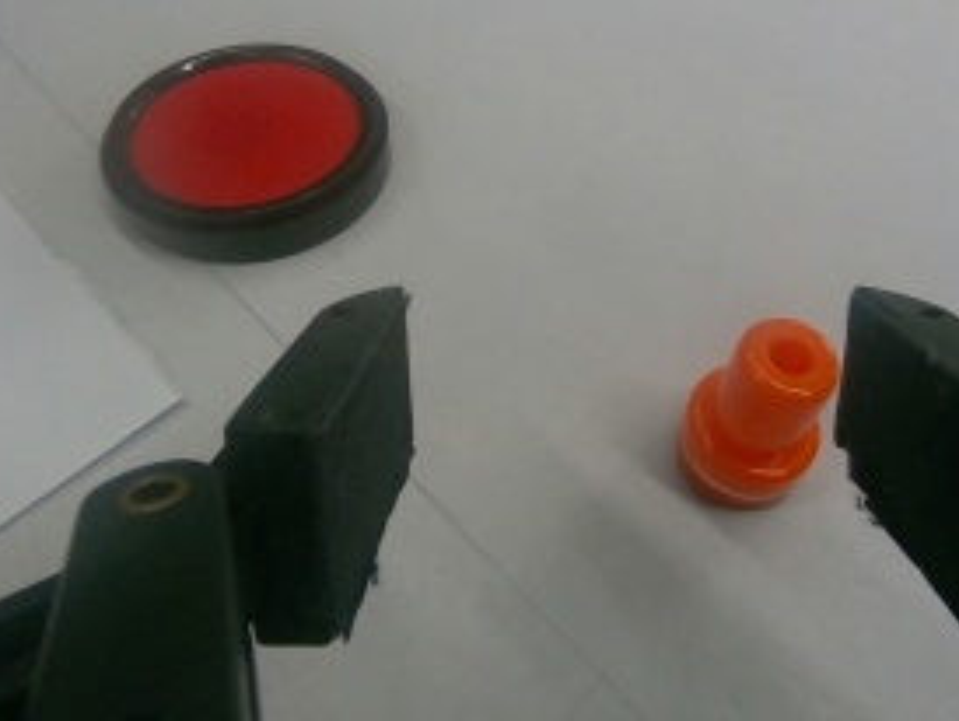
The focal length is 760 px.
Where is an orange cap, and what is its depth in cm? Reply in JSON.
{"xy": [747, 435], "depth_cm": 13.9}
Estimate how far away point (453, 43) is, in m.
0.24
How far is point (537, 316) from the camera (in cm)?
17.6
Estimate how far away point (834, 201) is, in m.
0.20
